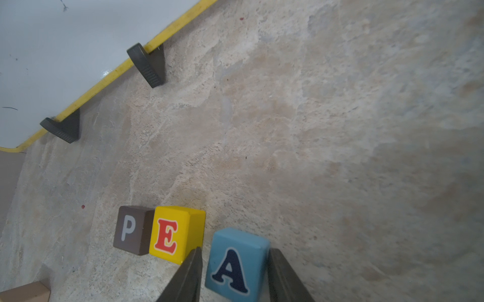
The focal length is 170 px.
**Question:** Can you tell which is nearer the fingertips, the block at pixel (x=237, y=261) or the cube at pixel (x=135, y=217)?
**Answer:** the block

